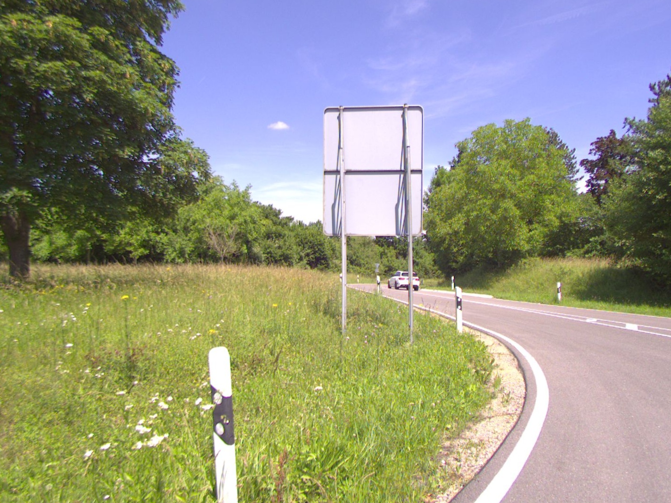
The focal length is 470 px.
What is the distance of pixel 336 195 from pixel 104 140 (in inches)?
250

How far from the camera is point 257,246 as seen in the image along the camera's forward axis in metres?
50.1

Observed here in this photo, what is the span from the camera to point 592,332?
10.4 metres

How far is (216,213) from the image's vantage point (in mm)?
42864

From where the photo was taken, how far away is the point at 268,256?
165 feet

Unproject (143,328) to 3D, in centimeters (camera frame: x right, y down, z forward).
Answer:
(-288, 112, 703)

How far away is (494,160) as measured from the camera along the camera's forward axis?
3392 cm

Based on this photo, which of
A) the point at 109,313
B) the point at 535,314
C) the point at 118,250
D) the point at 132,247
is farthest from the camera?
the point at 118,250

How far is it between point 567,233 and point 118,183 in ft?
149

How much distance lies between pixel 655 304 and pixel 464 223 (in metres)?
20.3

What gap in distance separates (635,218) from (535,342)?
16.1 meters

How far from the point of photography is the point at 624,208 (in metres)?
22.5

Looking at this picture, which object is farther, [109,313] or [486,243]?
[486,243]

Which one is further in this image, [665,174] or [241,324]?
[665,174]

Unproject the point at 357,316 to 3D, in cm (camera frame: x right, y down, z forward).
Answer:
(47, 136, 1020)

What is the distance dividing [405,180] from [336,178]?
140 cm

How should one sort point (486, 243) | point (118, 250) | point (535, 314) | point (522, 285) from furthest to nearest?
1. point (118, 250)
2. point (486, 243)
3. point (522, 285)
4. point (535, 314)

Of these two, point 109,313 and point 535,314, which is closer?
point 109,313

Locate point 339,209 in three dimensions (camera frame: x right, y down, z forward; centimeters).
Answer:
(8, -81, 945)

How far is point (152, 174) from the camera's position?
53.9 ft

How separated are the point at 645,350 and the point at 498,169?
85.7 feet

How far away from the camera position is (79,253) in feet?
167

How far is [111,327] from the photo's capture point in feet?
24.3
